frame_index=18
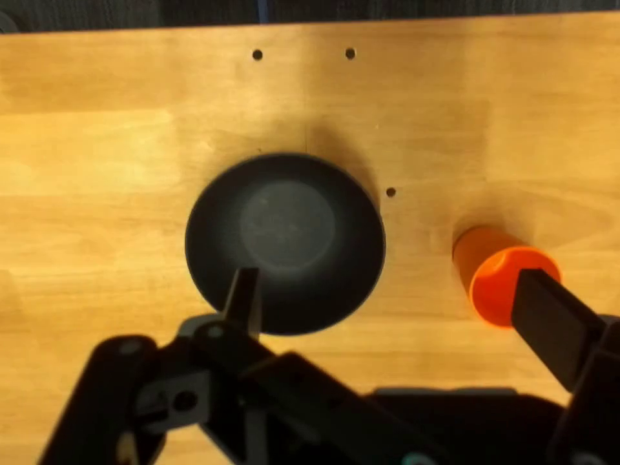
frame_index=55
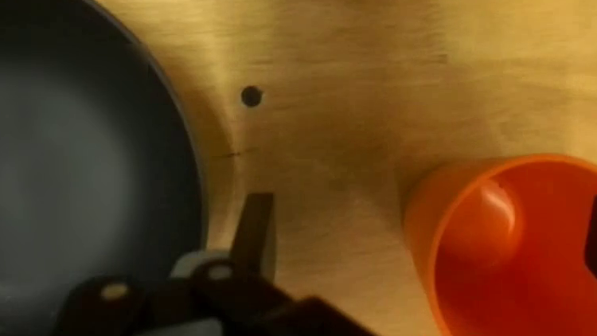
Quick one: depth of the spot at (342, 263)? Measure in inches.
around 10.7 inches
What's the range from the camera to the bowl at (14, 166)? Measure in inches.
around 10.3 inches
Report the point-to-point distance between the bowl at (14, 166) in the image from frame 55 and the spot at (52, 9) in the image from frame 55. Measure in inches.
around 3.3 inches
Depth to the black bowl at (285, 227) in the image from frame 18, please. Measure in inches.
around 18.4 inches
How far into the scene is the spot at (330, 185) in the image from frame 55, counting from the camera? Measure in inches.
around 10.5 inches
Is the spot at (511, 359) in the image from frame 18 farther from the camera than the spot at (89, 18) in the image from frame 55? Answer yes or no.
yes
